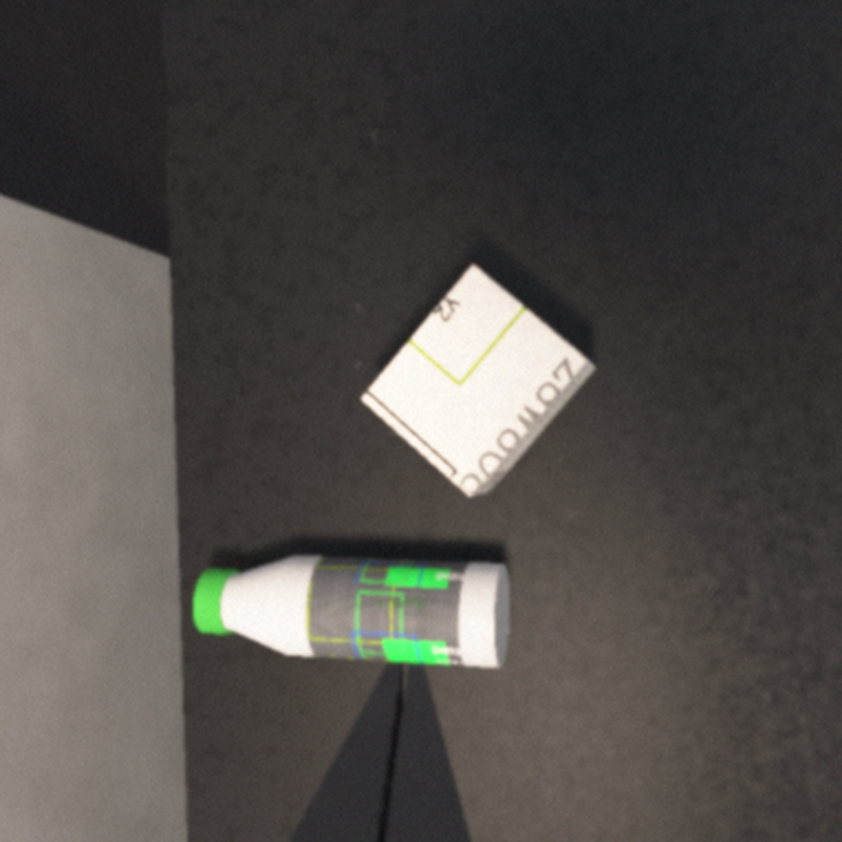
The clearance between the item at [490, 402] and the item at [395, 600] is 3 cm.
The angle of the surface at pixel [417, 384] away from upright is 90°.
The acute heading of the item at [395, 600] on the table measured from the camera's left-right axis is 1°.
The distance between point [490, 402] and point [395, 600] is 10 cm.
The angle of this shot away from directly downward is 14°.
